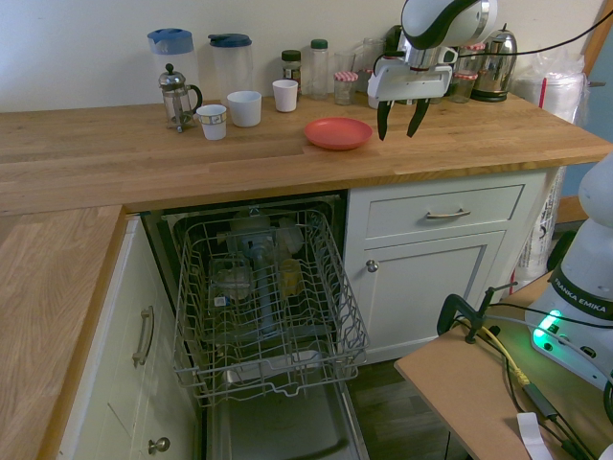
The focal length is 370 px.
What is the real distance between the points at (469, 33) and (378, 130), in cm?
28.0
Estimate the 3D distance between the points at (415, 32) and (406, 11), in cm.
3.9
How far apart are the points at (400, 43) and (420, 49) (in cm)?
13.4
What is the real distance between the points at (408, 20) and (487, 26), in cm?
14.8
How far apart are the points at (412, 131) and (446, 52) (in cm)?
18.9
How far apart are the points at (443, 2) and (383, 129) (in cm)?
30.9
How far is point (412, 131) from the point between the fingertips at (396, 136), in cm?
4.2
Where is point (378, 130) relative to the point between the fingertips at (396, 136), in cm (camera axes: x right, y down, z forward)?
-4.7, -0.8, -2.4
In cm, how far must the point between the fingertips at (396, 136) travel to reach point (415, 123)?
5.3
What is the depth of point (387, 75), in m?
0.765
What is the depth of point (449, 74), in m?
0.819
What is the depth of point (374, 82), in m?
0.774
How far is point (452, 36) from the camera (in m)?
0.630
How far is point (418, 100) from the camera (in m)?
0.863
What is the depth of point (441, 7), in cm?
58.1
